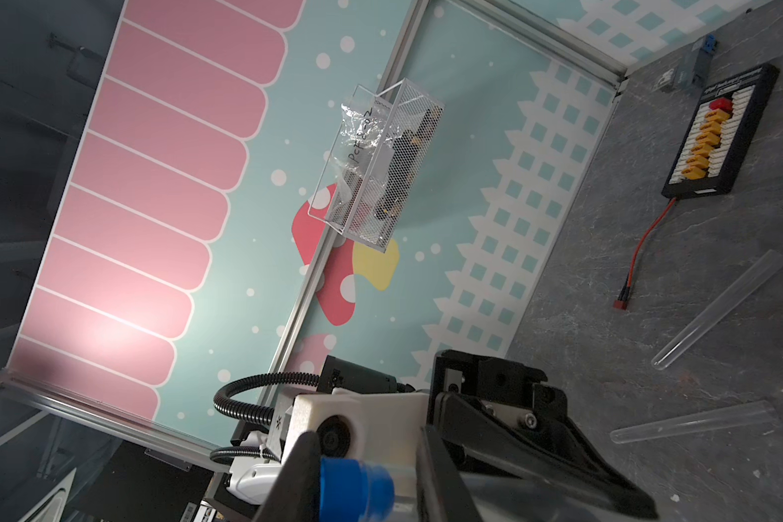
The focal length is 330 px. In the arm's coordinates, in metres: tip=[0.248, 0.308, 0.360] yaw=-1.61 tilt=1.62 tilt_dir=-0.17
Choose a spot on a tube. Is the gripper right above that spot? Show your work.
Tube: at (733, 294)
Going straight down, the gripper lands: right of the image
Offset right in the image ~ 0.093 m, after correcting for the viewing angle (in raw pixels, the point is left of the landing spot)
Offset up in the image ~ 0.236 m
Image right, in the arm's axes = (cos(yaw), sin(yaw)) = (cos(-1.61), sin(-1.61)) = (-0.039, -0.999)
Image up, in the arm's axes = (-sin(yaw), cos(yaw)) = (0.999, -0.039)
Move = offset right * image right + offset up * image up = 0.093 * (-0.039, -0.999) + 0.236 * (0.999, -0.039) = (0.232, -0.102) m
Target = tip + move = (0.248, 0.308) + (0.232, -0.102) = (0.480, 0.206) m
Distance to move = sqrt(0.232**2 + (-0.102)**2) = 0.253 m
Lined up (within 0.02 m)? 0.253 >= 0.02, so no
